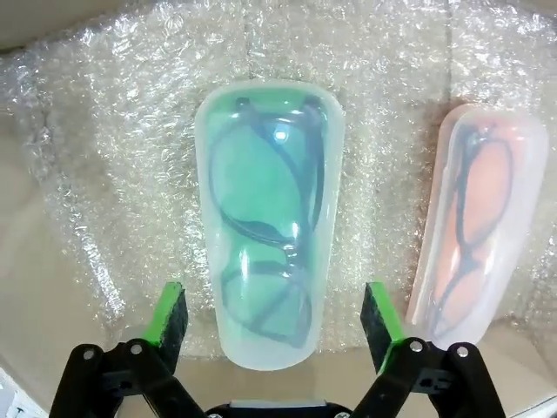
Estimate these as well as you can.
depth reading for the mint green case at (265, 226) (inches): 6
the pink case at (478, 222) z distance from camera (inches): 6
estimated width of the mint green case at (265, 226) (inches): 3
